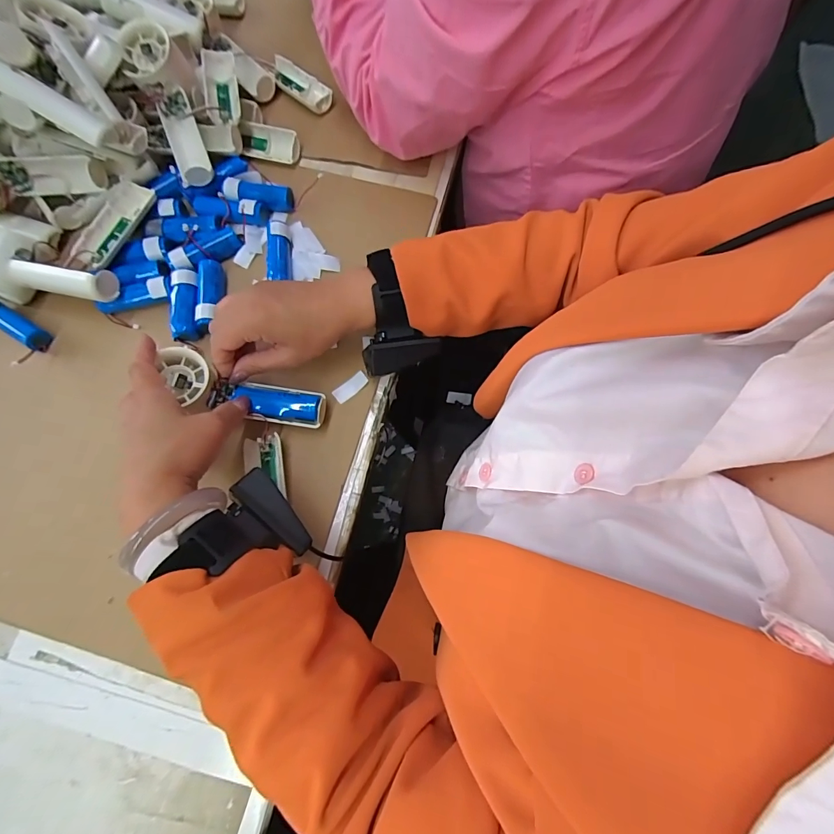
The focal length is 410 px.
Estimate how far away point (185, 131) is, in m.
0.402
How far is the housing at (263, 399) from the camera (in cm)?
35.8
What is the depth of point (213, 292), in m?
0.391
